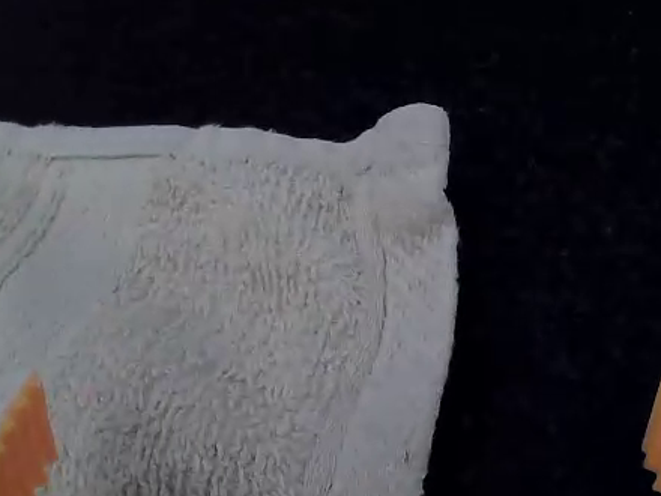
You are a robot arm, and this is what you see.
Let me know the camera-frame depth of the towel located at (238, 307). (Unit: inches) The towel located at (238, 307) sits about 5.4 inches away.
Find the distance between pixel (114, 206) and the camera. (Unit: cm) Roughly 15.6 centimetres from the viewpoint.
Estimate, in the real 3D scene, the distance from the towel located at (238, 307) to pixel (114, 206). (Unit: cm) Looks like 3.7 centimetres.
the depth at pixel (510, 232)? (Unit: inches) Roughly 5.5 inches from the viewpoint.
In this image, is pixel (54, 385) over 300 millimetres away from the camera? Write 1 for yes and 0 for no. 0
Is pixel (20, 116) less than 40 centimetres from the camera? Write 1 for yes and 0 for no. 1
